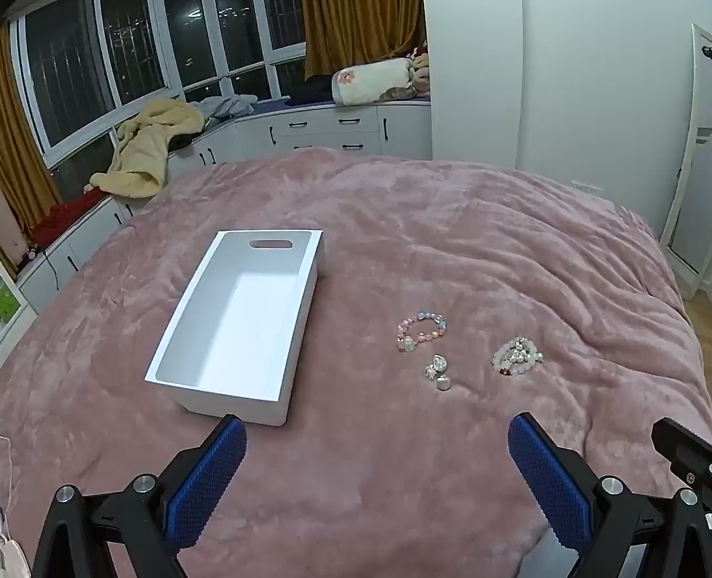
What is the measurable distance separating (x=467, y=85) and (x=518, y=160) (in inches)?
16.08

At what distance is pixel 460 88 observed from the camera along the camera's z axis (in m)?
1.092

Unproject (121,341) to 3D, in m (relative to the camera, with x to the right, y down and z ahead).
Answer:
(-0.443, 0.083, 0.486)

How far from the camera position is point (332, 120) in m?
1.763

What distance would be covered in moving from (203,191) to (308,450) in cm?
94.9

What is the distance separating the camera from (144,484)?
6.0 cm

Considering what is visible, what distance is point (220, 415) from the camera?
384 mm

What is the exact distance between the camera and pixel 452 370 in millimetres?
405

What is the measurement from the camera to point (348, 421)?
1.231 feet

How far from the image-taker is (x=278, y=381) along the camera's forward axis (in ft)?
1.084

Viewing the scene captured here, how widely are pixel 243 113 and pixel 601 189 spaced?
2255 mm

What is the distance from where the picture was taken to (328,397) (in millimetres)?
402

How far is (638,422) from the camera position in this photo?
25.6cm

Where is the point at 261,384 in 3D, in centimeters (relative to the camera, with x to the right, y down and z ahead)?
(-13.5, 13.3, 43.0)

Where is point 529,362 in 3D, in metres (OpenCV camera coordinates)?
(0.235, 0.095, 0.386)

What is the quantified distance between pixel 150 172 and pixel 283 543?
1.827 metres

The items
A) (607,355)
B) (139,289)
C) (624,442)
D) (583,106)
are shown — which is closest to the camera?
(624,442)

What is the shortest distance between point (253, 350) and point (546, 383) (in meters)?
0.423

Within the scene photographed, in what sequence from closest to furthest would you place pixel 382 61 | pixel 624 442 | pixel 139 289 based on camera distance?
pixel 624 442 < pixel 139 289 < pixel 382 61

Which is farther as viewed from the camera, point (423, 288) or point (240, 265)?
point (240, 265)

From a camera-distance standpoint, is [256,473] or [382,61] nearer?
[256,473]

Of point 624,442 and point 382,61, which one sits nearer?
point 624,442

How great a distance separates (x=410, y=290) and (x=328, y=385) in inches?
8.20
